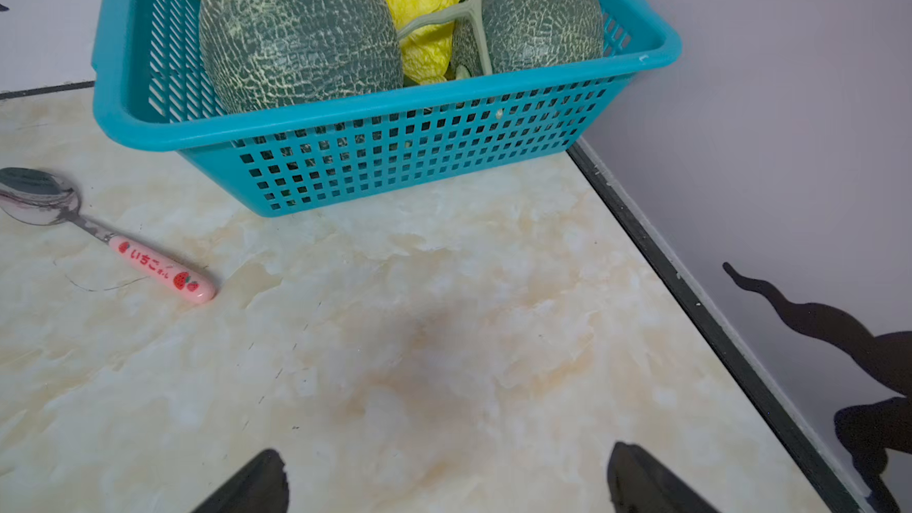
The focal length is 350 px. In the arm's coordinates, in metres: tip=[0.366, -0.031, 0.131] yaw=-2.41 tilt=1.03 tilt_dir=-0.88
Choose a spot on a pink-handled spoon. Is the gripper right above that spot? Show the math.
Pink-handled spoon: pixel (101, 233)
Going straight down, the gripper lands at: (437, 487)
Gap right in the image ≈ -0.243 m
Gap up in the image ≈ 0.142 m
Image right, in the arm's axes = (cos(yaw), sin(yaw)) = (cos(-2.41), sin(-2.41)) = (-0.744, -0.668)
Image up, in the arm's axes = (-sin(yaw), cos(yaw)) = (0.668, -0.744)
Move = gap right * image right + gap up * image up = -0.243 * (-0.744, -0.668) + 0.142 * (0.668, -0.744) = (0.276, 0.057) m
Goal = tip + move = (0.366, -0.031) + (0.276, 0.057) = (0.642, 0.026) m
Length of the move = sqrt(0.276^2 + 0.057^2) = 0.282 m
Lined up (within 0.02 m)? 0.282 >= 0.02, so no
